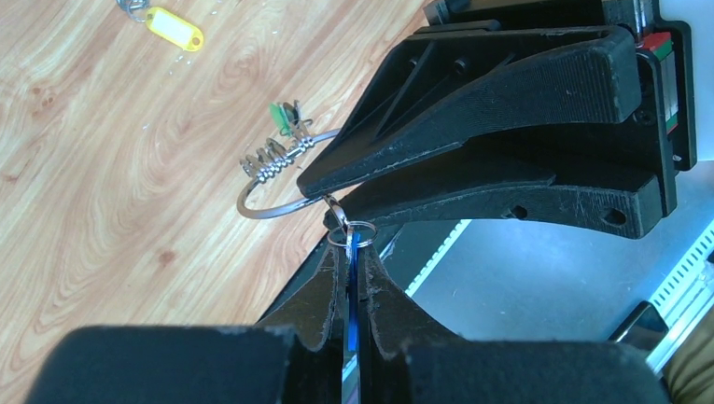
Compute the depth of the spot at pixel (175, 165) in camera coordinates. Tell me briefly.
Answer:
Approximately 0.372 metres.
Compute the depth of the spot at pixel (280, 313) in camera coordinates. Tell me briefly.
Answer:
Approximately 0.082 metres.
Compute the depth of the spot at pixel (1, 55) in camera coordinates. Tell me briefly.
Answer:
Approximately 0.316 metres.
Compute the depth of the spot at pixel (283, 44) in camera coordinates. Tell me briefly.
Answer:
Approximately 0.372 metres.
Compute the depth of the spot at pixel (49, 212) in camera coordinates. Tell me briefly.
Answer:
Approximately 0.352 metres.
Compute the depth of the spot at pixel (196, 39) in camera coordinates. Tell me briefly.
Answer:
Approximately 0.350 metres.
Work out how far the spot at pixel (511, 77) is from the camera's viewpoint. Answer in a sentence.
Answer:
The spot at pixel (511, 77) sits about 0.114 metres away.
